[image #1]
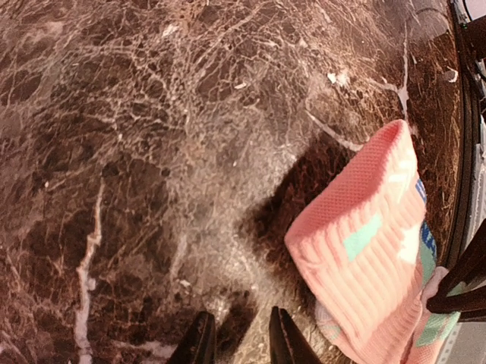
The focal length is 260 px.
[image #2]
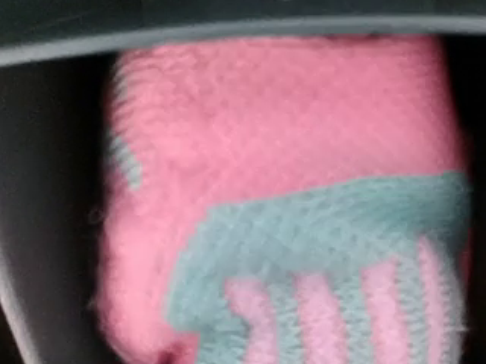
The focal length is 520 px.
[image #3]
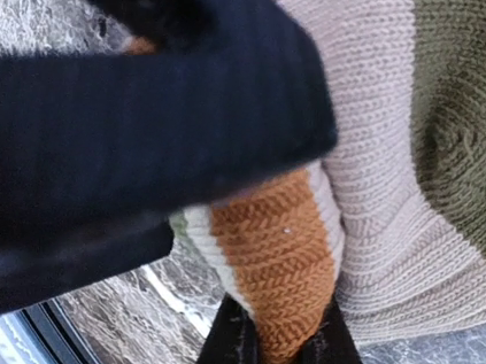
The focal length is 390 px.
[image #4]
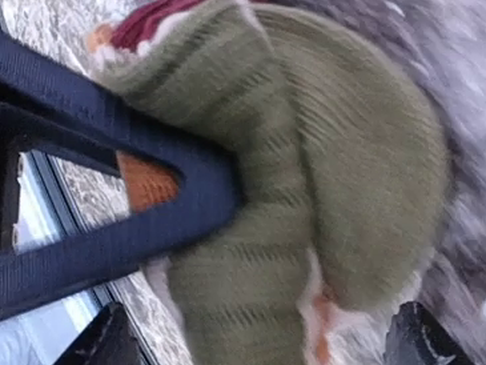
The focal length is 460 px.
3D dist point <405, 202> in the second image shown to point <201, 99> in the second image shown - 2.8cm
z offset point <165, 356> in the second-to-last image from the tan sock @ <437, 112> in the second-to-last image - 8.0cm
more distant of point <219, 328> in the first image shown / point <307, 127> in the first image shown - point <307, 127> in the first image shown
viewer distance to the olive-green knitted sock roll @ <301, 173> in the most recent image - 8.8cm
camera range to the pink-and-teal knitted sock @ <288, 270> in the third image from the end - 6.1cm
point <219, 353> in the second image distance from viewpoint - 6.2cm
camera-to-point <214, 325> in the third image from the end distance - 6.2cm
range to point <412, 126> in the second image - 6.1cm
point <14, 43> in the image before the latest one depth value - 11.7cm
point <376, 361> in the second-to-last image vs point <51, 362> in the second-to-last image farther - point <51, 362> in the second-to-last image
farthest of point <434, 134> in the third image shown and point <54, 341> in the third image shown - point <54, 341> in the third image shown
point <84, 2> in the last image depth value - 16.0cm
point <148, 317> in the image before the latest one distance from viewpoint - 13.4cm
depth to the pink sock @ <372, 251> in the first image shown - 9.5cm
